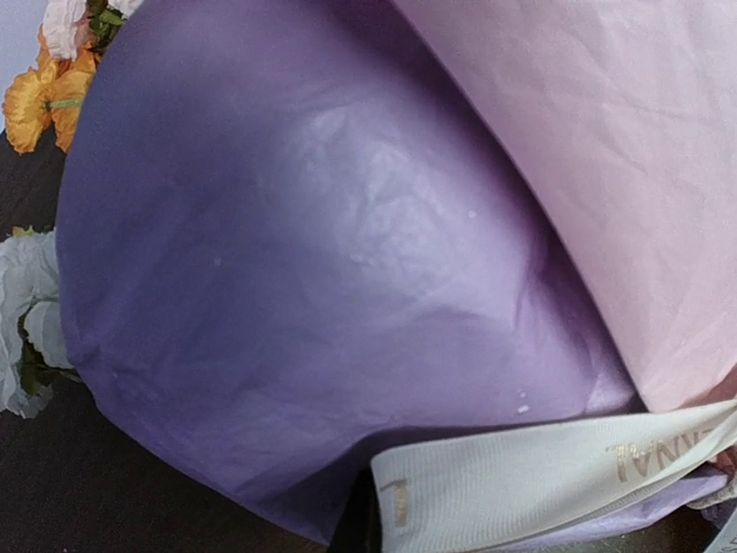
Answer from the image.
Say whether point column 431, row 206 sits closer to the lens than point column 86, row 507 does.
Yes
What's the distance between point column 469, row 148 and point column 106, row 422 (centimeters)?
19 cm
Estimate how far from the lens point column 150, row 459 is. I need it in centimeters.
14 cm
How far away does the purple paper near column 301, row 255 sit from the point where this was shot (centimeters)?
5 cm
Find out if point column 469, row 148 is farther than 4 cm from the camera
Yes
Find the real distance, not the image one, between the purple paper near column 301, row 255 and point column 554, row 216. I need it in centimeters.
4 cm
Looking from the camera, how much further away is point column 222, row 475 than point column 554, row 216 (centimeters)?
2 cm
